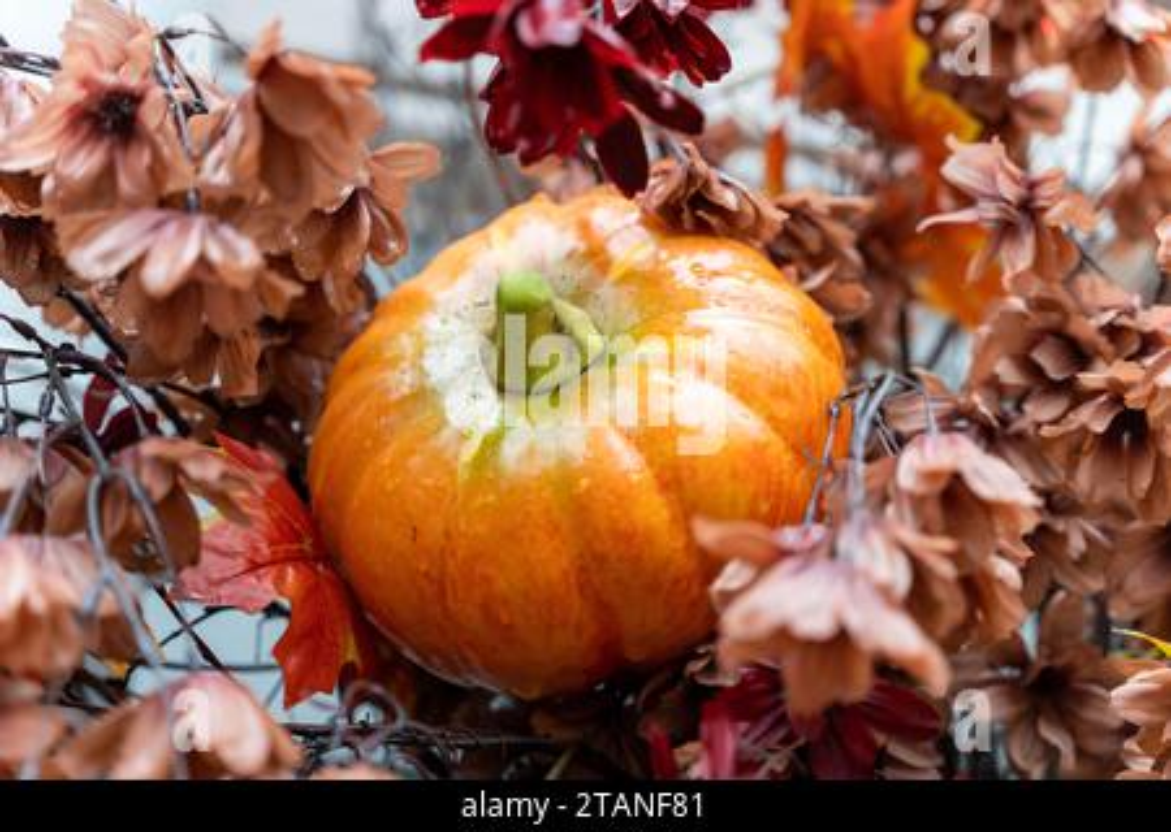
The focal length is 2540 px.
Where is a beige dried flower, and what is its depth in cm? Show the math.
Position in the image: (180, 737)
Endpoints: (48, 760), (282, 729)
Size in pixels = √((282 - 48)² + (760 - 729)²) = 236 px
Actual size ≈ 6.6 cm
Depth = focal length · actual size / size in pixels = 2540 · 6.6 / 236 = 71.0 cm
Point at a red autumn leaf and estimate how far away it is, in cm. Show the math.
Position in the image: (282, 575)
Endpoints: (219, 438), (336, 685)
Size in pixels = √((336 - 219)² + (685 - 438)²) = 273 px
Actual size ≈ 9.7 cm
Depth = focal length · actual size / size in pixels = 2540 · 9.7 / 273 = 90.2 cm
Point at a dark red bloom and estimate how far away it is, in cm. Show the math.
Position in the image: (807, 742)
Endpoints: (701, 737), (940, 724)
Size in pixels = √((940 - 701)² + (737 - 724)²) = 239 px
Actual size ≈ 7.3 cm
Depth = focal length · actual size / size in pixels = 2540 · 7.3 / 239 = 77.6 cm
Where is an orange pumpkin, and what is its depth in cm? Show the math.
Position in the image: (565, 487)
Endpoints: (363, 601), (784, 279)
Size in pixels = √((784 - 363)² + (601 - 279)²) = 530 px
Actual size ≈ 18.6 cm
Depth = focal length · actual size / size in pixels = 2540 · 18.6 / 530 = 89.1 cm
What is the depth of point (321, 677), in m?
0.89
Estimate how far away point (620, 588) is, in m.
0.87
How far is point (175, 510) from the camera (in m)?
0.76
